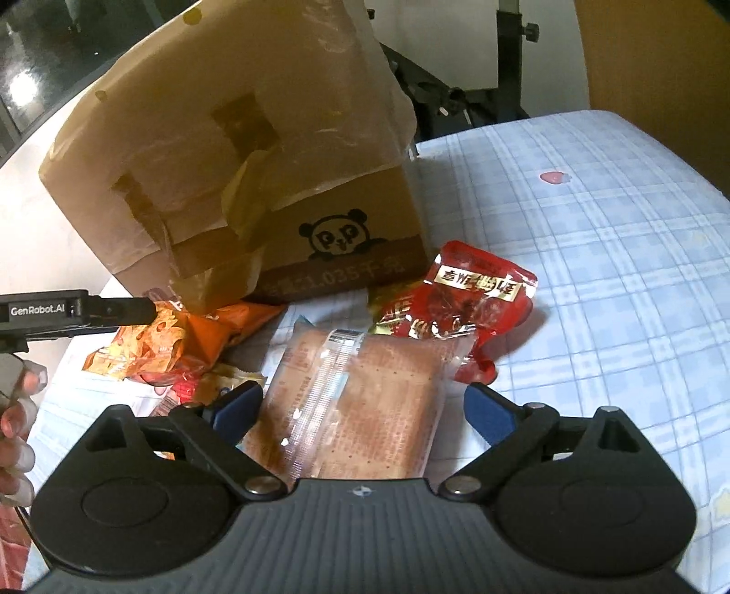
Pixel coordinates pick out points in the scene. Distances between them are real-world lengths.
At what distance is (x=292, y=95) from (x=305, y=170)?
4.5 centimetres

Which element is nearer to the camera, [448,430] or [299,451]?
[299,451]

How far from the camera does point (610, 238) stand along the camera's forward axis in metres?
0.20

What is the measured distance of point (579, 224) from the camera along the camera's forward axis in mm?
217

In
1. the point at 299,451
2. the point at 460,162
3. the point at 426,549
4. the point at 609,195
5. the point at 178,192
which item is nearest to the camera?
the point at 426,549

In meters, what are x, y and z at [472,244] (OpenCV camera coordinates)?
(0.083, -0.043, 0.245)

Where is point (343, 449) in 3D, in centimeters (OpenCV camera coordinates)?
(-0.7, 5.4, 11.7)

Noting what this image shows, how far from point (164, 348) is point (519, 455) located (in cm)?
19.2

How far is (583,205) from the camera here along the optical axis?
227 millimetres

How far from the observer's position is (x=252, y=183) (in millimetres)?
171

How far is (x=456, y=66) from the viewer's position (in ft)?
3.26

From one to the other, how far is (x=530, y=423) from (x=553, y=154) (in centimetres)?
31.9

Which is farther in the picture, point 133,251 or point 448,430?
point 133,251

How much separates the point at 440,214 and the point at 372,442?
22.0 centimetres

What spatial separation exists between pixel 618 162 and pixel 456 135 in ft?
0.69

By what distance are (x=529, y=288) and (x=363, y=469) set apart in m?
0.13

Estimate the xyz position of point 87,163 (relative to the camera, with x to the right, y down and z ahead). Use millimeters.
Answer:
(-201, -101, 173)

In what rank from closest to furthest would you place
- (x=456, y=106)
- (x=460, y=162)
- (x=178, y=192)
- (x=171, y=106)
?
(x=171, y=106) → (x=178, y=192) → (x=460, y=162) → (x=456, y=106)

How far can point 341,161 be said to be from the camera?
0.583ft

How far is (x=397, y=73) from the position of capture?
90.5 centimetres

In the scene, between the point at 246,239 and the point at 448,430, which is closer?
the point at 448,430

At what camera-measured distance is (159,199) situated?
19.9 cm

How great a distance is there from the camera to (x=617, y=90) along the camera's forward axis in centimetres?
32.5
